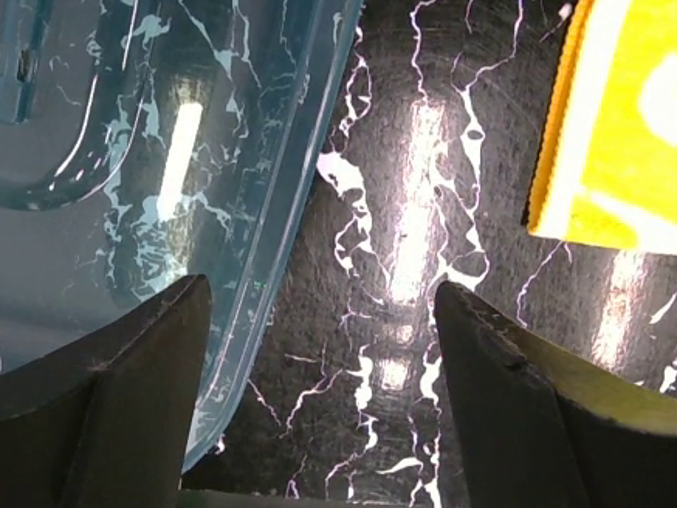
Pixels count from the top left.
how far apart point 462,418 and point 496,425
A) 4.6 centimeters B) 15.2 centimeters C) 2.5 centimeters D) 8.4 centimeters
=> C
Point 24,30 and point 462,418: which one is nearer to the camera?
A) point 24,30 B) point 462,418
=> B
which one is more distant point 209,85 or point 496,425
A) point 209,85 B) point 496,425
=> A
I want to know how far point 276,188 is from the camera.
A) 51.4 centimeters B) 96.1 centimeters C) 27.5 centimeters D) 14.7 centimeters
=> C
